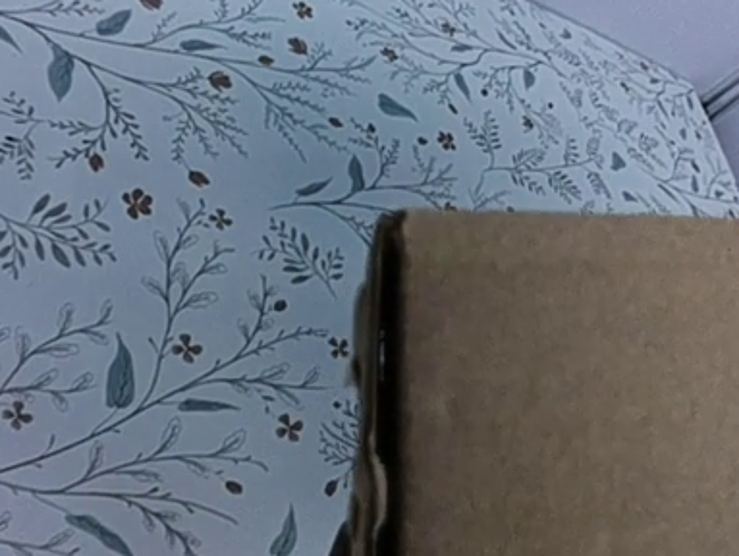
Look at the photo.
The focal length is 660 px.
Q: If I'm looking through this camera, how far away is the point at <39, 389> in millimetres?
A: 261 mm
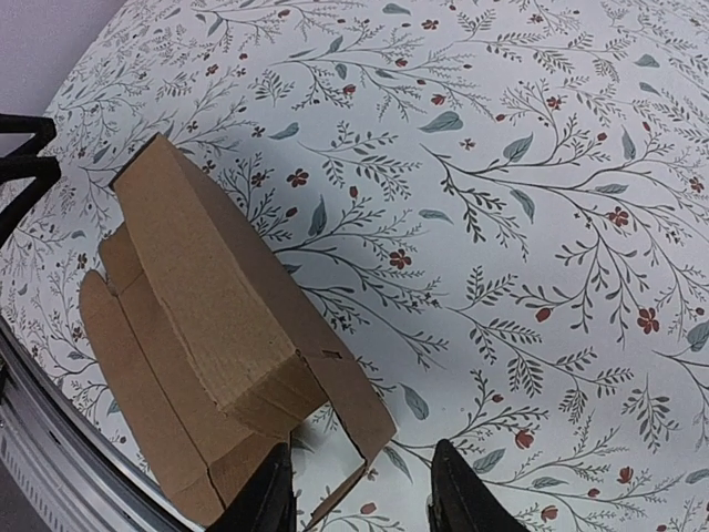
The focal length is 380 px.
Q: If I'm looking through this camera, how far away is the point at <497, 77> in millimetres?
A: 276 mm
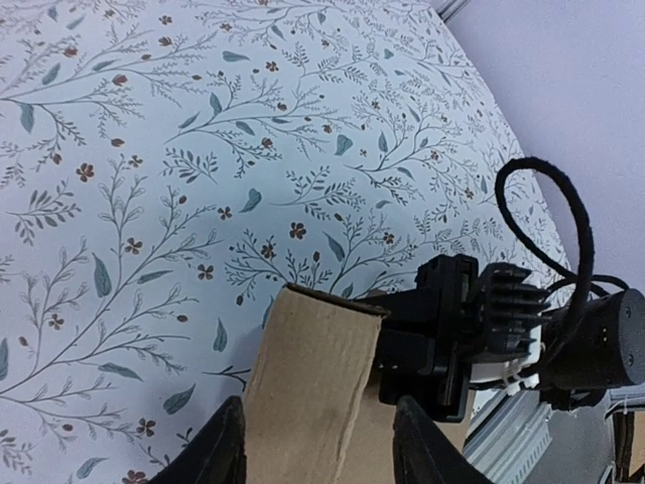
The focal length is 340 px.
Q: If I'm looking through this camera, how far away is the point at <130, 361> in millimetres?
A: 219 mm
